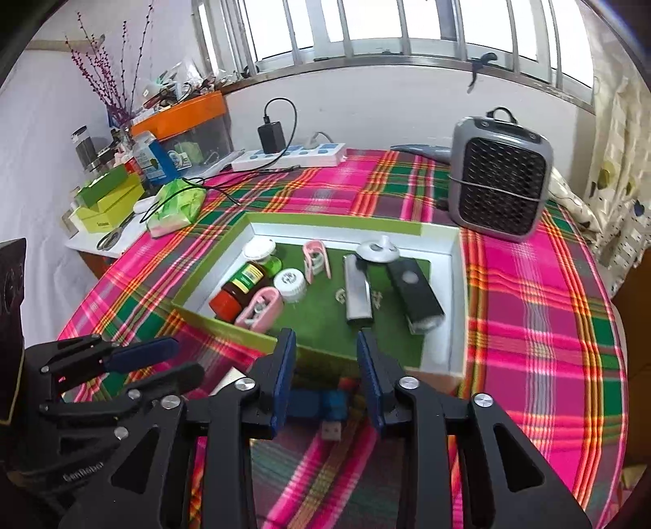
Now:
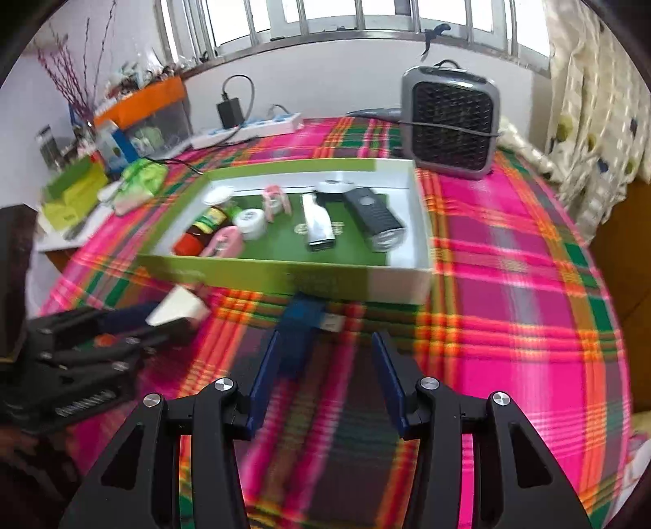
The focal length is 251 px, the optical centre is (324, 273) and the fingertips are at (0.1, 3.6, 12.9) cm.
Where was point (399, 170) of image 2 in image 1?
[445, 237]
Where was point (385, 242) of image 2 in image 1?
[423, 326]
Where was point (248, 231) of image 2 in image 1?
[288, 295]
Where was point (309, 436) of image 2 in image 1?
[327, 499]
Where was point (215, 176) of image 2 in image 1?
[255, 219]
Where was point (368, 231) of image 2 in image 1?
[407, 313]
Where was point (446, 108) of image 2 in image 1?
[498, 168]
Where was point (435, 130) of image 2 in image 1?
[485, 192]
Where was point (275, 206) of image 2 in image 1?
[316, 266]
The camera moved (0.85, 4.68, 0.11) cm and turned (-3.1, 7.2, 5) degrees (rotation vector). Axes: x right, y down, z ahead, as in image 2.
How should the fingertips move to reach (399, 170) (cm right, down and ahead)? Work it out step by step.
Match in image 1: (445, 237)
Lens distortion: too large to triangulate
Depth ≈ 22.9 cm
Right of the camera ≈ 7.6 cm
Down from the camera ≈ -10.3 cm
Offset = (right, down, depth) - fingertips = (7.6, -10.3, 22.9) - (0.1, 3.6, 12.9) = (7.5, -13.9, 10.0) cm
If I closed now, would that point be between the fingertips? no
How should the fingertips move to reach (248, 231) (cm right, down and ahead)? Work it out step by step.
Match in image 1: (288, 295)
Lens distortion: small
Without the rotation = (288, 295) rotated by (3.1, -7.2, -5) degrees = (257, 286)
Parallax in y = 286 - 231 = 55 px
Pixels from centre = 286 - 273 = 13 px
Depth = (focal length × move down - pixels from centre × move ahead) / parallax = (251 × 4.68 - 13 × 0.11) / 55 = (1174.68 - 1.43) / 55 = 1173.25 / 55 = 21.3 cm
Right of the camera ≈ -6.7 cm
Down from the camera ≈ -3.7 cm
Offset = (right, down, depth) - fingertips = (-6.7, -3.7, 21.3) - (0.1, 3.6, 12.9) = (-6.8, -7.3, 8.4) cm
If I closed now, would that point be between the fingertips? no
